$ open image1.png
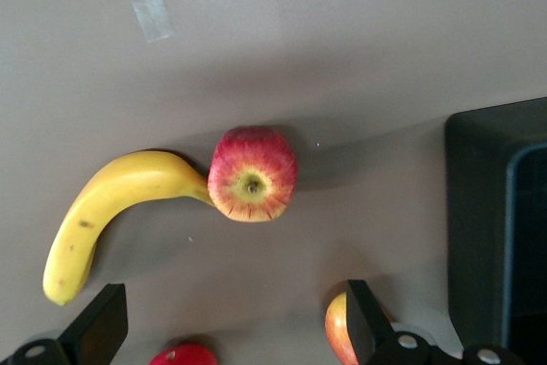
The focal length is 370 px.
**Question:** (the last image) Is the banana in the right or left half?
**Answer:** left

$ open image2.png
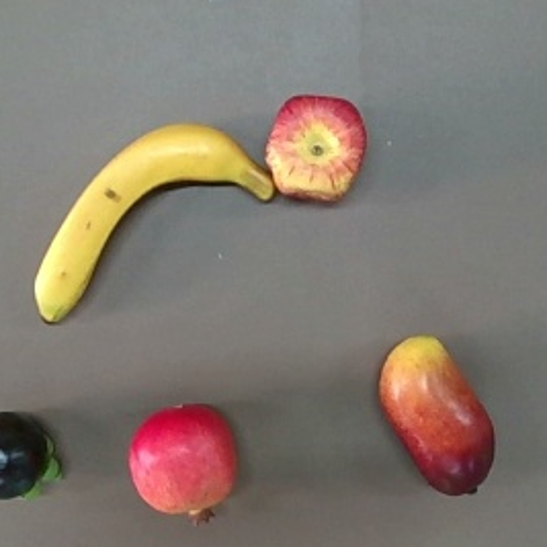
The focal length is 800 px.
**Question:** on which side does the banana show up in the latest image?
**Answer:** left

